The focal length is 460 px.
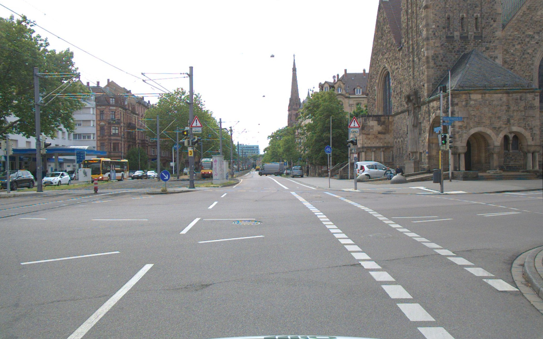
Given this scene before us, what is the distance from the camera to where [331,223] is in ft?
38.7

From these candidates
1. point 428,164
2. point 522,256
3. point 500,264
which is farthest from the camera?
point 428,164

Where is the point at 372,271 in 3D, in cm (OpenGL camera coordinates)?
(136, -141, -643)

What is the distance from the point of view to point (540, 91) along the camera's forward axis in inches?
1756

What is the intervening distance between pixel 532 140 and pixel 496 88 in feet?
16.1

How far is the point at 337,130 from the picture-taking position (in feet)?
213

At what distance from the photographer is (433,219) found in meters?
12.7

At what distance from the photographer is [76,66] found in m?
59.1

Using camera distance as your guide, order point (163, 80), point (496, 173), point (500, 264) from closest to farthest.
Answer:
point (500, 264)
point (163, 80)
point (496, 173)

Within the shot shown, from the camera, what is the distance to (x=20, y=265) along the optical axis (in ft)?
22.9

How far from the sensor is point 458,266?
22.1 feet

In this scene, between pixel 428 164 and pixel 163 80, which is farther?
pixel 428 164

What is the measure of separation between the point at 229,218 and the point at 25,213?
24.7ft

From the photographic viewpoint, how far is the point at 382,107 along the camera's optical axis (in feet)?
191

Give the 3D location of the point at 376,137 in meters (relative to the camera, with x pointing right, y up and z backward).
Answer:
(11.40, 3.15, -51.71)

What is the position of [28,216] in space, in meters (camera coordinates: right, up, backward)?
(-7.57, -1.46, -13.95)

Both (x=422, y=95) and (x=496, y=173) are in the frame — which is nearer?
(x=496, y=173)

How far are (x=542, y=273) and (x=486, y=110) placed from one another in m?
33.5

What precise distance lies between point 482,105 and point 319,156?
3129 centimetres

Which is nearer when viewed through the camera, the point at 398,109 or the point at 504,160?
the point at 504,160

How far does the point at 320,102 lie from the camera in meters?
70.2

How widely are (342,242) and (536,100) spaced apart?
3431 cm

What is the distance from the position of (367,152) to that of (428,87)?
12.4m
